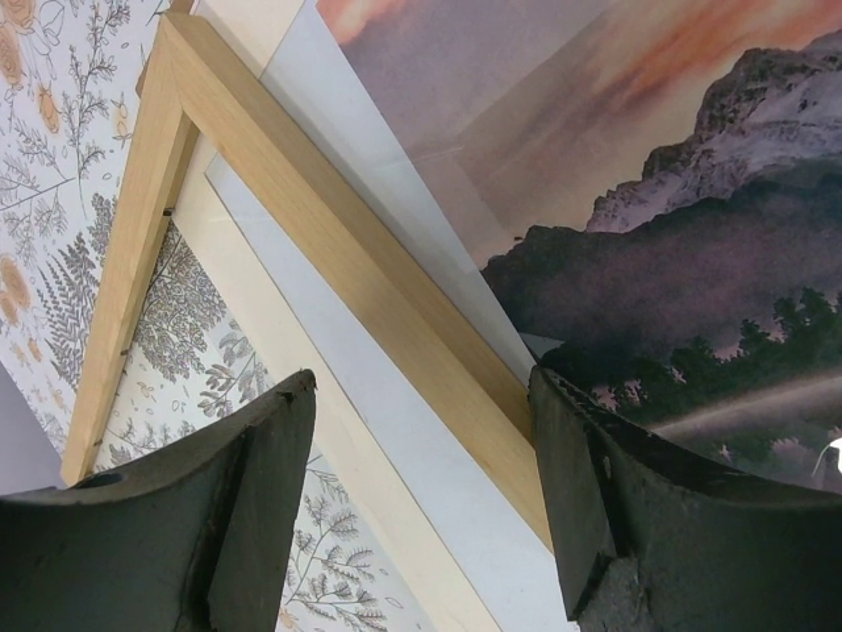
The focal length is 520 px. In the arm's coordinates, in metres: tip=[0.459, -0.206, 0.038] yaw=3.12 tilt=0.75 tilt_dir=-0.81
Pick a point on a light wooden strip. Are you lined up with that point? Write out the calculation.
Light wooden strip: pixel (428, 339)
Where the gripper would land if it went straight down: (437, 374)
Offset right in the picture ~ -0.003 m
Offset up in the picture ~ 0.011 m
Picture right, in the arm's axes = (cos(yaw), sin(yaw)) = (cos(3.12), sin(3.12)) = (-1.000, 0.022)
Picture up, in the arm's axes = (-sin(yaw), cos(yaw)) = (-0.022, -1.000)
Move = offset right * picture right + offset up * picture up = -0.003 * (-1.000, 0.022) + 0.011 * (-0.022, -1.000) = (0.003, -0.011) m
Target = tip + move = (0.459, -0.206) + (0.003, -0.011) = (0.462, -0.217) m
Distance to move = sqrt(0.003**2 + (-0.011)**2) = 0.011 m
Lined up (within 0.02 m)? 0.011 < 0.02, so yes
